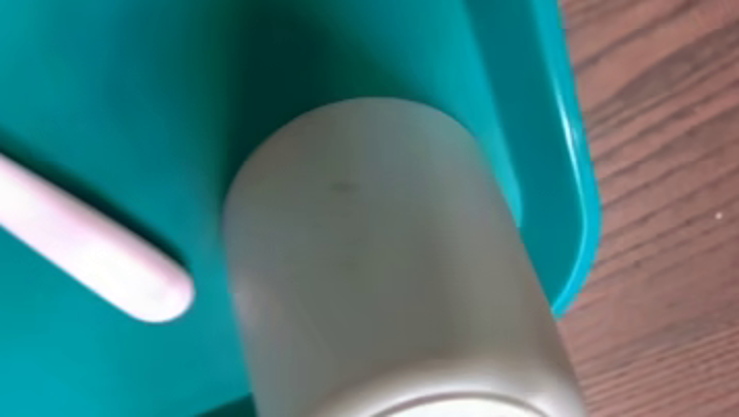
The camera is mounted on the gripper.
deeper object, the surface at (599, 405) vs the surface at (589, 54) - The surface at (599, 405)
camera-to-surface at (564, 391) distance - 11.3 centimeters
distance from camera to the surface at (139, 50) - 15.3 centimeters
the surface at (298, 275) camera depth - 12.8 centimeters
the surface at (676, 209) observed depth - 20.7 centimeters
